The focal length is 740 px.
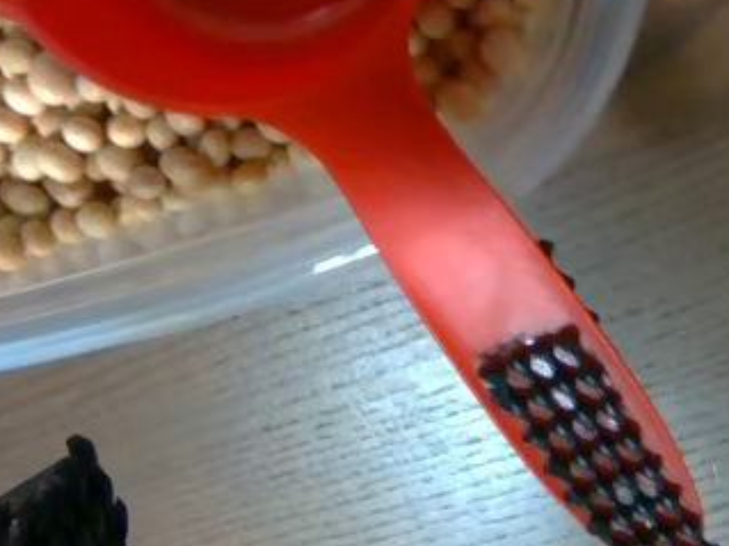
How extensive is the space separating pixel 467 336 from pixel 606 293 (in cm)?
8.9

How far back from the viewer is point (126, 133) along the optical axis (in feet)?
0.43

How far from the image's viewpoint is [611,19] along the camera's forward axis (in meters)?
0.09

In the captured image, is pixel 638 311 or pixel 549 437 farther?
pixel 638 311

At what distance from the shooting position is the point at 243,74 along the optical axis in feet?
0.34

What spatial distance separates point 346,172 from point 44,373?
15.4 cm

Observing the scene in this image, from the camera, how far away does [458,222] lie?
0.323 ft

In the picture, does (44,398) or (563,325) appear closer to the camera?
(563,325)

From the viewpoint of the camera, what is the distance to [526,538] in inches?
8.54

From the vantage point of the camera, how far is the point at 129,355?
21.3 cm

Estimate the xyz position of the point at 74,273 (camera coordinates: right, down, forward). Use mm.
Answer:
(-49, 0, 134)

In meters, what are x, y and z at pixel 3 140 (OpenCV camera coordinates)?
(-0.062, -0.023, 0.136)

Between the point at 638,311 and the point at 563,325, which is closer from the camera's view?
the point at 563,325

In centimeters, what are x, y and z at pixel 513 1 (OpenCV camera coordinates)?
(2.2, -4.0, 10.6)

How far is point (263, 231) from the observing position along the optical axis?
12.3 cm

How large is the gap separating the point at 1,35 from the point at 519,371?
10.3 cm

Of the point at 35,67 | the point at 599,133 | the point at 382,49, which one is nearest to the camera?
the point at 382,49

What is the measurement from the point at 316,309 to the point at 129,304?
76 mm

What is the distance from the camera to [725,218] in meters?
0.17

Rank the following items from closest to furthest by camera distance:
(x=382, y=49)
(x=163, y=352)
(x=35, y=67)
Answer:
(x=382, y=49) → (x=35, y=67) → (x=163, y=352)

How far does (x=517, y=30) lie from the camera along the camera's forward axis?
0.11m

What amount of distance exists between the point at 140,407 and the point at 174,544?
1.96 inches
